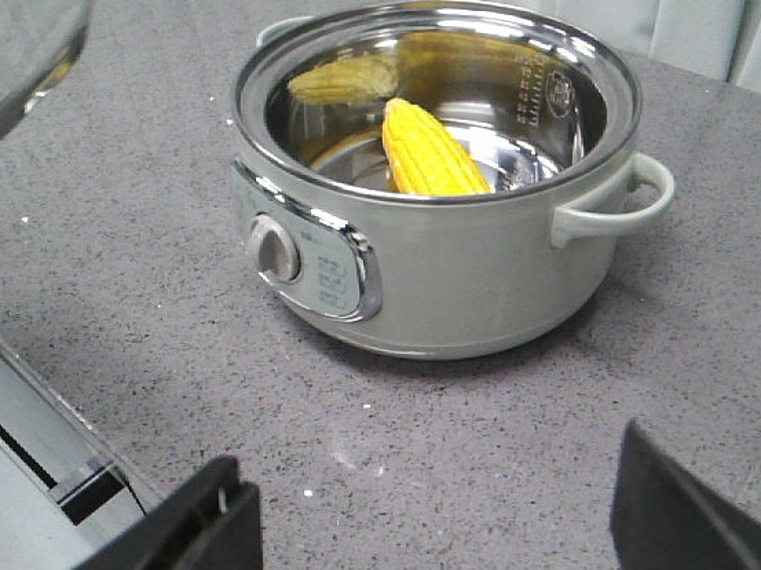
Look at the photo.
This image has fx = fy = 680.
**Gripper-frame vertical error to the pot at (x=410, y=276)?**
down by 1.3 in

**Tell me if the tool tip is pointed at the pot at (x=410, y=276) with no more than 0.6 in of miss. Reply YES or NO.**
NO

